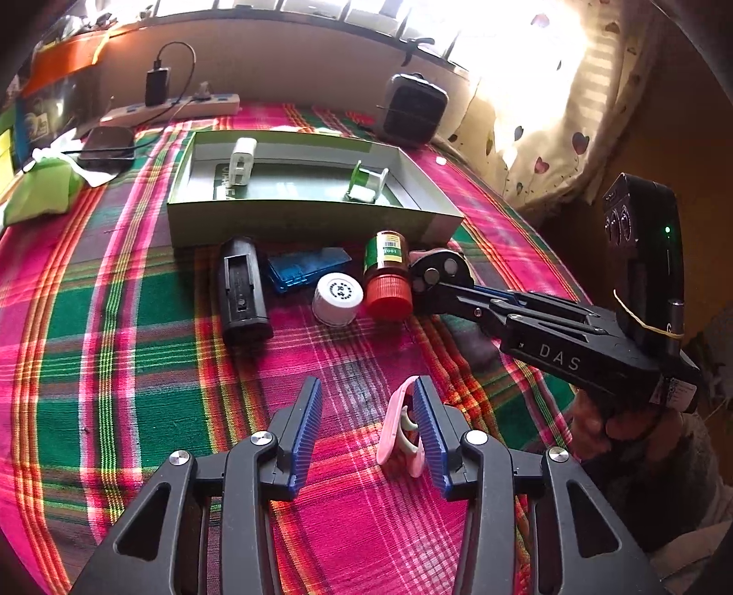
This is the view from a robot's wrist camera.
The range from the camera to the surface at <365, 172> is 23.7 centimetres.
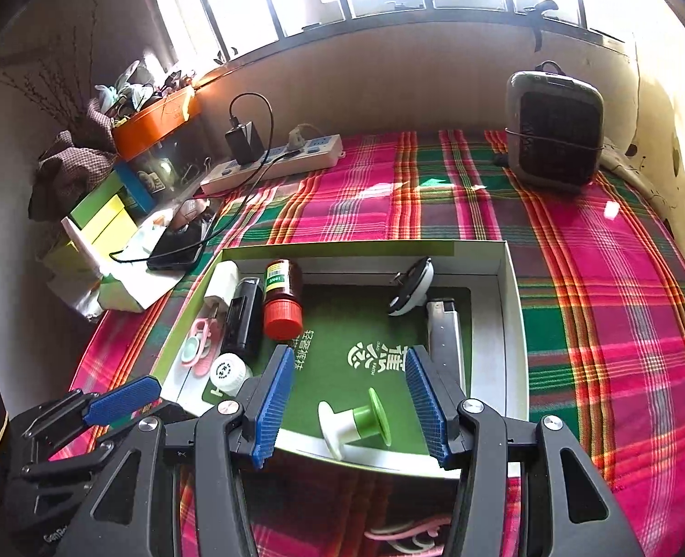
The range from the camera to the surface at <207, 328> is 20.6 centimetres.
